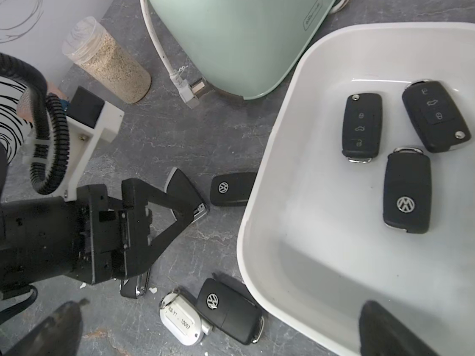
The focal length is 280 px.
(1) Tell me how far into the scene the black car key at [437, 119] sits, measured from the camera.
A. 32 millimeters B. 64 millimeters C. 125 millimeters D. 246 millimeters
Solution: D.
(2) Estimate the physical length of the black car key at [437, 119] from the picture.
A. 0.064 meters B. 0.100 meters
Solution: A.
